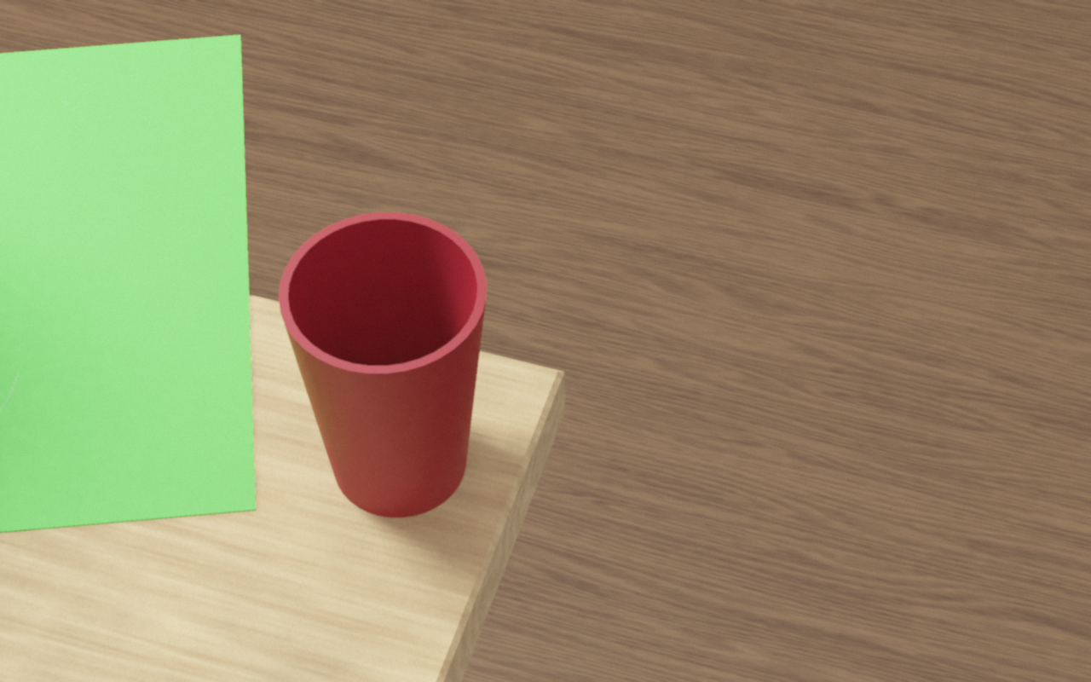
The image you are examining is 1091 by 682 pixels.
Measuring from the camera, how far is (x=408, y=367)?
778mm

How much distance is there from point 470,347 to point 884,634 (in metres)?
0.827

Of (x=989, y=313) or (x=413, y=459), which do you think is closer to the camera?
(x=413, y=459)

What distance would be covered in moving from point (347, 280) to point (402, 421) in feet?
0.188

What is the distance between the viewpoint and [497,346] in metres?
1.710

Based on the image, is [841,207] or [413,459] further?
[841,207]

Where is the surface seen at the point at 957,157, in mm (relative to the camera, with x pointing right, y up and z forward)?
(301, 134, 1813)

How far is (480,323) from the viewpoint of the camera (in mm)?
795

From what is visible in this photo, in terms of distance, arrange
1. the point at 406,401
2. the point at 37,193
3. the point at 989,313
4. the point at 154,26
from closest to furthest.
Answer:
the point at 406,401 → the point at 37,193 → the point at 989,313 → the point at 154,26

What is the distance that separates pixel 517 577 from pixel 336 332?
0.770 meters

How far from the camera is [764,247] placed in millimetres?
1762

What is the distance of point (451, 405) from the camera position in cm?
81.1

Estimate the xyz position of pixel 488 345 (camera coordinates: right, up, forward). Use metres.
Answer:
(-0.039, -0.003, 1.710)

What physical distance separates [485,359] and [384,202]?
0.903m

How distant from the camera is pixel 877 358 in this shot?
170.0 cm

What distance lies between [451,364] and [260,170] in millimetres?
1047

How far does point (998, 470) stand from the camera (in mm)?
1642

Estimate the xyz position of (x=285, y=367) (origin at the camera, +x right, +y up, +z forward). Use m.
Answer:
(-0.094, -0.009, 0.899)

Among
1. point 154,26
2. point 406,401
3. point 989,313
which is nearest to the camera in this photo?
point 406,401

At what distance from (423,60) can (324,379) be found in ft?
3.648

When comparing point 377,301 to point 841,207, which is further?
point 841,207

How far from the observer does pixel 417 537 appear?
2.800 ft

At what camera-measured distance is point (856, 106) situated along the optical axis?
1.845 m
